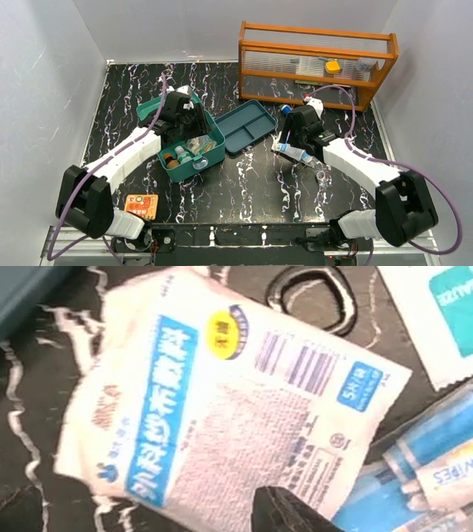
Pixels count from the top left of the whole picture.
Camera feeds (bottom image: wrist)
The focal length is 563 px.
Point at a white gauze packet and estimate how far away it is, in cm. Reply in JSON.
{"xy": [233, 421], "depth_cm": 20.3}
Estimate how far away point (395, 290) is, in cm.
20.5
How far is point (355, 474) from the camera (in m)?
0.194
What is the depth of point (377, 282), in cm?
20.8
